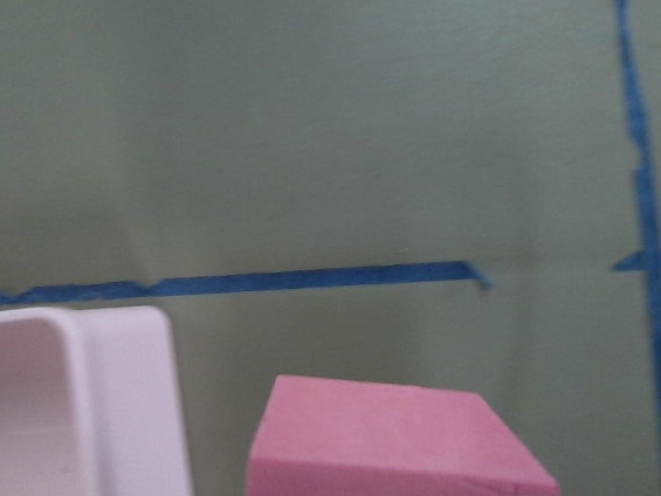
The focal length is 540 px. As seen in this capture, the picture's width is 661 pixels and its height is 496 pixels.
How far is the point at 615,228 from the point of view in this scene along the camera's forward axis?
10.81 inches

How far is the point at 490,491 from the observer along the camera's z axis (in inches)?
4.28

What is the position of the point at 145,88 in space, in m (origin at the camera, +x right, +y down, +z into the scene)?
(-0.105, -0.091, 0.306)

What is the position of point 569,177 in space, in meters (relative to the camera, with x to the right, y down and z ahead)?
(0.122, -0.036, 0.277)

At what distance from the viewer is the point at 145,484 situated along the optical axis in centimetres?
24.5

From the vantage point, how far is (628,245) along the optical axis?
0.274m

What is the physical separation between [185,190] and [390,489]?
23.0 centimetres

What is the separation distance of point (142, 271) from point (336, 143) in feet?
0.430

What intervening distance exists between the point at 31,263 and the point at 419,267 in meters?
0.223

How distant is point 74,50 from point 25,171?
3.00 inches

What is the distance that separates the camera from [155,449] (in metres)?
0.261

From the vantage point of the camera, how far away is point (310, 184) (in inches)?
11.59

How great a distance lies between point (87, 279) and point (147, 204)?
56 millimetres

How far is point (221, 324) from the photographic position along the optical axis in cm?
30.0

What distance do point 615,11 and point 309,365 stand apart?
0.799 feet

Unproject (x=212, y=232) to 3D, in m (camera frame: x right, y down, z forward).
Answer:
(-0.066, -0.009, 0.301)

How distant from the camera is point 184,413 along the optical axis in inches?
11.91

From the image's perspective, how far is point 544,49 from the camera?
0.279 metres

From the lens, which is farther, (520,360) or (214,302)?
(214,302)
